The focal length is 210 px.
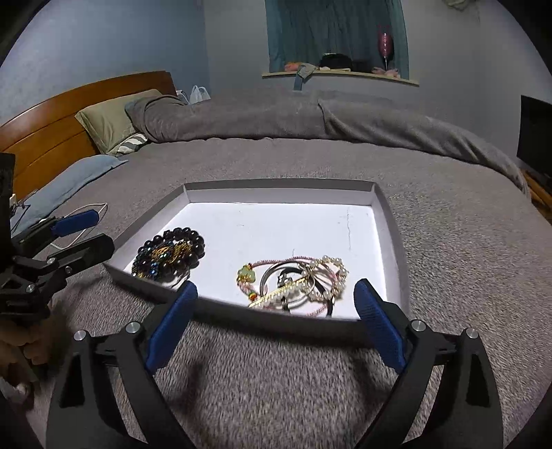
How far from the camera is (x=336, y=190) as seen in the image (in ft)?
0.883

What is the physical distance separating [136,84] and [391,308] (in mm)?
1881

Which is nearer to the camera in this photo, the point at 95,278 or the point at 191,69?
the point at 95,278

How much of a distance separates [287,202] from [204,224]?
0.118 meters

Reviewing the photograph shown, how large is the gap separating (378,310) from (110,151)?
4.317ft

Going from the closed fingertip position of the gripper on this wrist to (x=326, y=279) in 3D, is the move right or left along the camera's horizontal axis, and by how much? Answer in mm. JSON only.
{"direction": "right", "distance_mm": 44}

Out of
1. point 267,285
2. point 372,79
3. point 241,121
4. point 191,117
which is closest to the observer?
point 267,285

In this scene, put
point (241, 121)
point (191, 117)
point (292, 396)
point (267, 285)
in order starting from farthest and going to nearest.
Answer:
1. point (191, 117)
2. point (241, 121)
3. point (267, 285)
4. point (292, 396)

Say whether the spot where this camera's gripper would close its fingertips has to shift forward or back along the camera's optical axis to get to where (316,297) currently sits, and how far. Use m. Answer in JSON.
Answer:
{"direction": "forward", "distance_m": 0.034}

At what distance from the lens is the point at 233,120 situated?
0.733 m

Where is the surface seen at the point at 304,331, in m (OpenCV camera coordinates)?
(0.020, 0.069, 0.127)

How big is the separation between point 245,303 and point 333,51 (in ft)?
9.522

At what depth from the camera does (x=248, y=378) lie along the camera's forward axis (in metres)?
0.112

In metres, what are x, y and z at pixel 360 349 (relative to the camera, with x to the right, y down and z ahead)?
(0.059, 0.085, 0.121)

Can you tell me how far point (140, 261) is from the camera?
0.661ft

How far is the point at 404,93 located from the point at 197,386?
243.3 centimetres

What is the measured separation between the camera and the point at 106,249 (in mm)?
113

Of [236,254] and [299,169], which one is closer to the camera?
[236,254]

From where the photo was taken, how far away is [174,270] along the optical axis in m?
0.201

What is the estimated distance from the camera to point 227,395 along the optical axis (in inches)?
4.00

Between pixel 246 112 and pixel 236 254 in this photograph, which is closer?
pixel 236 254

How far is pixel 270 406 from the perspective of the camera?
0.313 ft

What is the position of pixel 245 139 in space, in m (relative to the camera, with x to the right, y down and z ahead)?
(-0.102, -0.307, 0.703)

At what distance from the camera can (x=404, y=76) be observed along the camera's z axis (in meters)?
1.426

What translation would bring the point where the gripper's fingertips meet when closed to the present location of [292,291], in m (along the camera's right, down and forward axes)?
(0.014, 0.018, 0.043)

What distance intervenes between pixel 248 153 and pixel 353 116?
34.5 cm

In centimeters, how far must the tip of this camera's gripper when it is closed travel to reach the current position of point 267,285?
5.5
